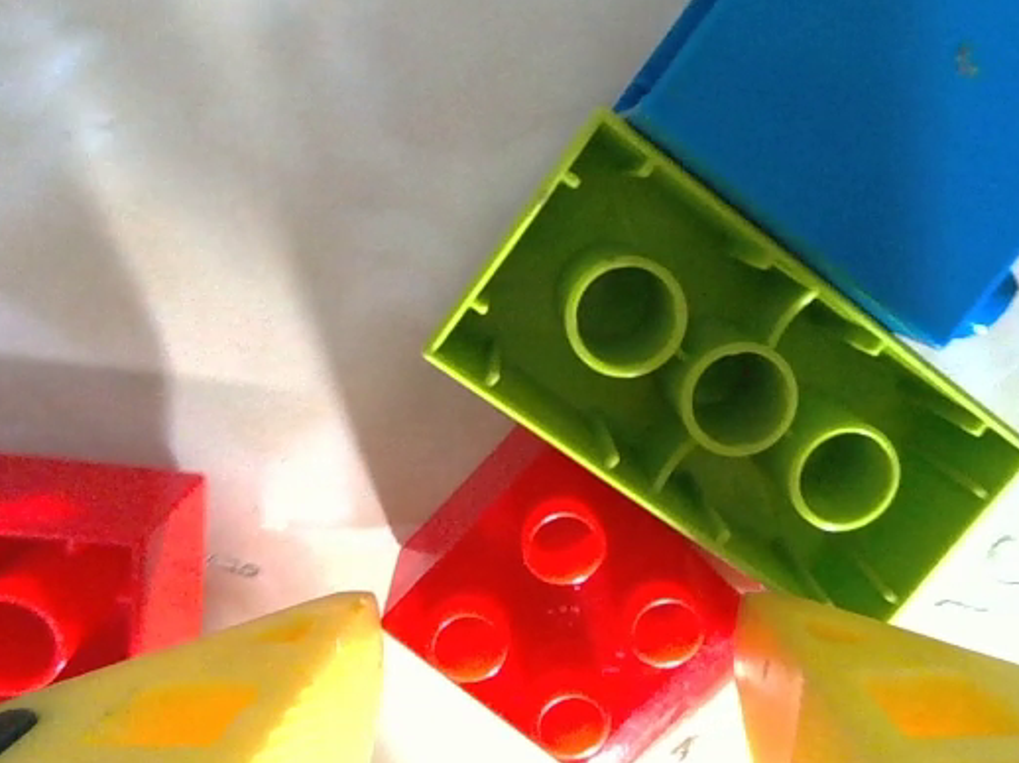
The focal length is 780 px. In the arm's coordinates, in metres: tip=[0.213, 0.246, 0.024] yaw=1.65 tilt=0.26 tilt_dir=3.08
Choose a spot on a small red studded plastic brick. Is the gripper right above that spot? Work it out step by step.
Small red studded plastic brick: at (567, 596)
Going straight down, the gripper lands at: (562, 630)
Gap right in the picture ≈ 0.000 m
Gap up in the picture ≈ 0.006 m
Picture right, in the arm's axes = (cos(yaw), sin(yaw)) = (cos(1.65), sin(1.65)) = (-0.079, 0.997)
Picture up, in the arm's axes = (-sin(yaw), cos(yaw)) = (-0.997, -0.079)
Move = gap right · picture right + gap up · picture up = 0.000 · (-0.079, 0.997) + 0.006 · (-0.997, -0.079) = (-0.006, 0.000) m
Goal = tip + move = (0.213, 0.246) + (-0.006, 0.000) = (0.207, 0.246) m
Distance to move = √((-0.006)² + 0.000²) = 0.006 m
Lined up (within 0.02 m)? 0.006 < 0.02, so yes
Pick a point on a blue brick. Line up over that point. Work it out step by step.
Blue brick: at (892, 95)
Going straight down, the gripper lands at: (562, 630)
Gap right in the picture ≈ 0.031 m
Gap up in the picture ≈ 0.061 m
Picture right, in the arm's axes = (cos(yaw), sin(yaw)) = (cos(1.65), sin(1.65)) = (-0.079, 0.997)
Picture up, in the arm's axes = (-sin(yaw), cos(yaw)) = (-0.997, -0.079)
Move = gap right · picture right + gap up · picture up = 0.031 · (-0.079, 0.997) + 0.061 · (-0.997, -0.079) = (-0.063, 0.026) m
Goal = tip + move = (0.213, 0.246) + (-0.063, 0.026) = (0.150, 0.272) m
Distance to move = √((-0.063)² + 0.026²) = 0.068 m
Lined up before the move (within 0.02 m)? 0.068 ≥ 0.02, so no
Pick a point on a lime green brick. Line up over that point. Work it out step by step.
Lime green brick: at (724, 392)
Going straight down, the gripper lands at: (562, 630)
Gap right in the picture ≈ 0.018 m
Gap up in the picture ≈ 0.030 m
Picture right, in the arm's axes = (cos(yaw), sin(yaw)) = (cos(1.65), sin(1.65)) = (-0.079, 0.997)
Picture up, in the arm's axes = (-sin(yaw), cos(yaw)) = (-0.997, -0.079)
Move = gap right · picture right + gap up · picture up = 0.018 · (-0.079, 0.997) + 0.030 · (-0.997, -0.079) = (-0.031, 0.016) m
Goal = tip + move = (0.213, 0.246) + (-0.031, 0.016) = (0.182, 0.262) m
Distance to move = √((-0.031)² + 0.016²) = 0.035 m
Lined up before the move (within 0.02 m)? 0.035 ≥ 0.02, so no
